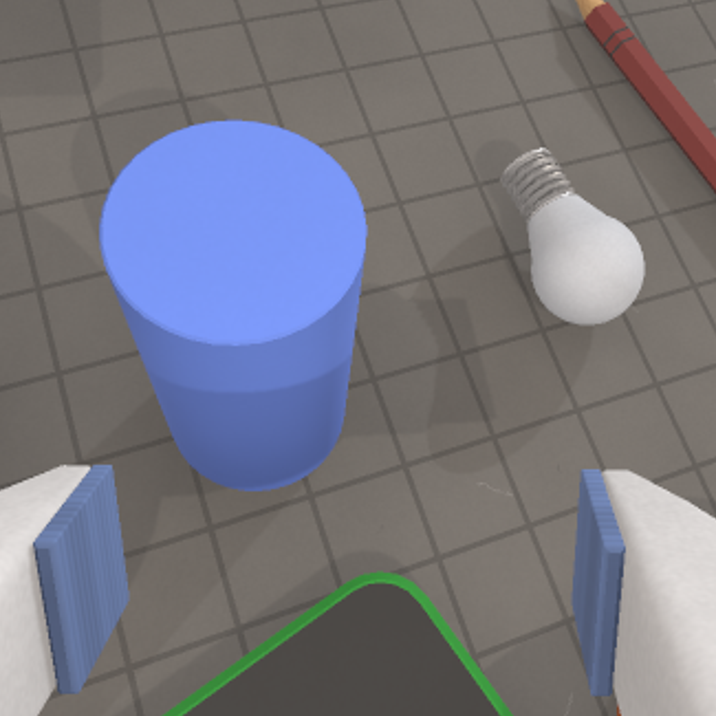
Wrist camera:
How far is the cylinder at (x=241, y=294) from the end of the gripper fingers? Report lengths in cm. Digits only. 3.1
How far away from the fingertips is the bulb? Report lengths in cm. Digits only. 8.7
gripper pushed 7 cm where it points... still short of the pencil? yes
Please estimate how far point (x=402, y=684) lies ahead of the gripper tips along its pointing axis. Report lengths in cm. Digits only. 3.2
Point (x=168, y=31): how far in front of the fingers, along the direction the hand points? Report lengths in cm. Digits only. 12.5
is the pencil more right than the gripper fingers yes
Tell me the distance between the camera and point (x=265, y=366). Report lengths in cm. Digits only. 11.3
Which way, up or down in its own camera frame, should the end effector shift to point directly at the pencil? up
